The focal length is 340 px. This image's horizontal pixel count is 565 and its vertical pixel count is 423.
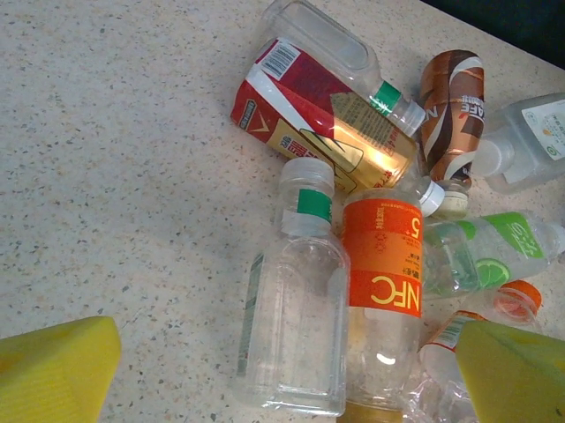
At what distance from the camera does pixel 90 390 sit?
8.2 cm

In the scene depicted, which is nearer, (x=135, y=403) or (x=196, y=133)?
(x=135, y=403)

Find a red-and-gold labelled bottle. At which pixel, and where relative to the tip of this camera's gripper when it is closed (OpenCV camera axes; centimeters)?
[318,115], offset (2.4, -10.2, 15.0)

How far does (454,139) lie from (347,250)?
0.16 meters

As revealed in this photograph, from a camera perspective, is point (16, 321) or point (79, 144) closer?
point (16, 321)

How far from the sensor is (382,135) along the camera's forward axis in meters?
0.25

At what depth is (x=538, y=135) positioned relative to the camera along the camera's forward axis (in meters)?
0.34

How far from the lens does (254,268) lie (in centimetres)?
22.5

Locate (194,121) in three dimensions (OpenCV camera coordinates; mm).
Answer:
(-72, -73, 280)

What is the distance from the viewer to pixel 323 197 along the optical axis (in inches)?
9.36

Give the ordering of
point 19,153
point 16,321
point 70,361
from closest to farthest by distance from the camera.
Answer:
1. point 70,361
2. point 16,321
3. point 19,153

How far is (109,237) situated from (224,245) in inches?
3.02

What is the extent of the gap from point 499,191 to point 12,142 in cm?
43.6

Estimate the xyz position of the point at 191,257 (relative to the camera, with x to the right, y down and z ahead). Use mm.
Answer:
(-64, 33, 240)

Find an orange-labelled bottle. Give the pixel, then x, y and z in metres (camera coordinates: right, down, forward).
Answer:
(381, 265), at (0.064, 0.035, 0.221)

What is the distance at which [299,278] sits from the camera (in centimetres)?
20.3

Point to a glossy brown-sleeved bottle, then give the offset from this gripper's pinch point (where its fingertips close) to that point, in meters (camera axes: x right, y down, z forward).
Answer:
(450, 106), offset (0.154, -0.131, 0.221)

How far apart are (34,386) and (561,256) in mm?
456

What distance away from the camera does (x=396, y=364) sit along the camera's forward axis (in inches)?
8.41

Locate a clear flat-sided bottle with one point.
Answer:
[296,327]

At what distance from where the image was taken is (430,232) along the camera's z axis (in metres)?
0.25
